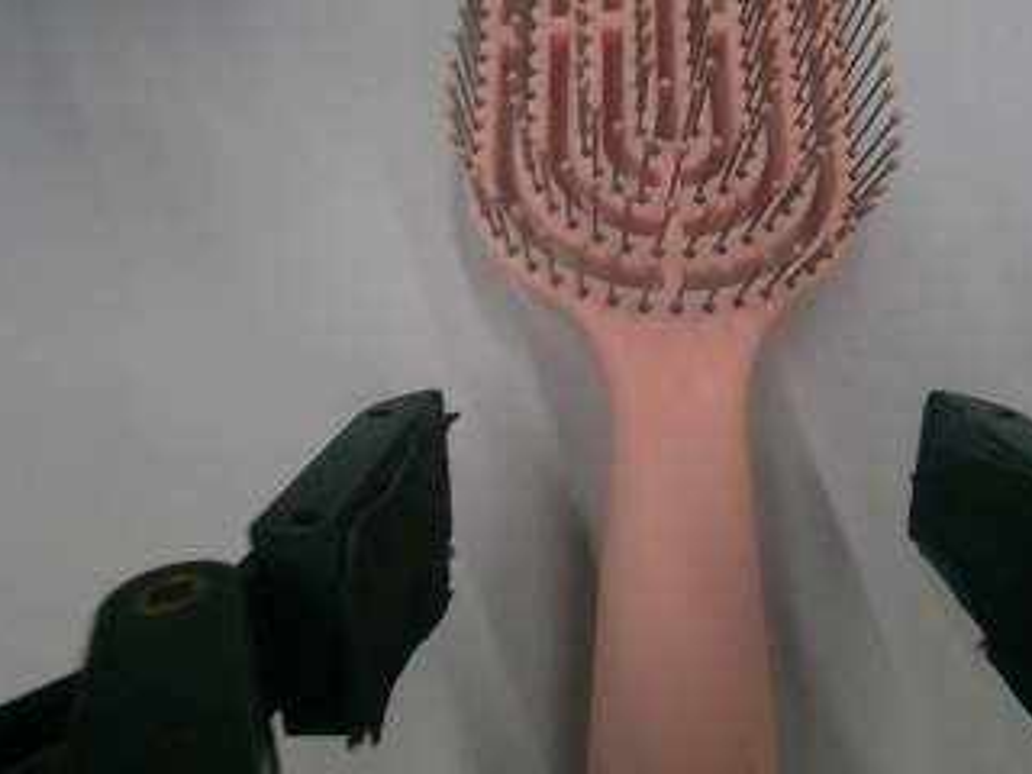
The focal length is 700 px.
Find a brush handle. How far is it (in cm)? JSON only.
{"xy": [682, 720], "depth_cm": 9.2}
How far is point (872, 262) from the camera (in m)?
0.132
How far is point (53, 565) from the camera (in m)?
0.116
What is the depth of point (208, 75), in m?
0.136
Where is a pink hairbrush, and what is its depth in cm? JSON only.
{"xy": [675, 137], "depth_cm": 11.8}
